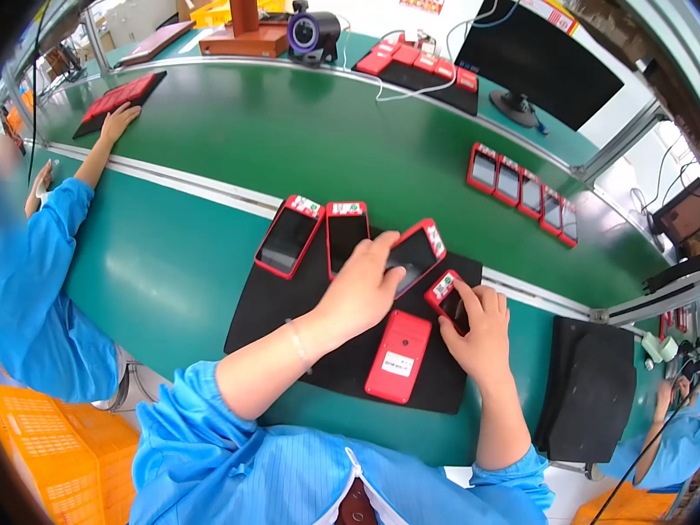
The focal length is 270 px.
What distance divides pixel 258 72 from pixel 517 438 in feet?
3.79

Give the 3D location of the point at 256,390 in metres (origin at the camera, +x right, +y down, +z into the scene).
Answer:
(-0.095, 0.127, 0.234)

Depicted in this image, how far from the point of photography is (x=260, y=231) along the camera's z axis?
16.22 inches

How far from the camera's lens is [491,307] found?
31.9 centimetres

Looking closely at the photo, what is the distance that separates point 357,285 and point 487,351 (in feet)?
0.60

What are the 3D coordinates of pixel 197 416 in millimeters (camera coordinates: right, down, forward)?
(-147, 145, 193)

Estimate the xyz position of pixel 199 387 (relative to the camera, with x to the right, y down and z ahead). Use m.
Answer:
(-0.154, 0.126, 0.219)

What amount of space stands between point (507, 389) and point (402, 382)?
0.14 metres

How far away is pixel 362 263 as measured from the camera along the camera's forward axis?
29.5 centimetres

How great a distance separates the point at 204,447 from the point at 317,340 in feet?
0.52

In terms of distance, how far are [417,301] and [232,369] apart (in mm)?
265

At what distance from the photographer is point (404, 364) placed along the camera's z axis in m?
0.34

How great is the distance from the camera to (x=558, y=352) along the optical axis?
0.36 meters

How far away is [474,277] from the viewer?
0.41 m

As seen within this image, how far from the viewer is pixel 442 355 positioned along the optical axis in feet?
1.14

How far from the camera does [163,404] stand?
0.621ft

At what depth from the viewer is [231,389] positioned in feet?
0.76

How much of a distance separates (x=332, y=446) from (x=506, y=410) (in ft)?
0.73
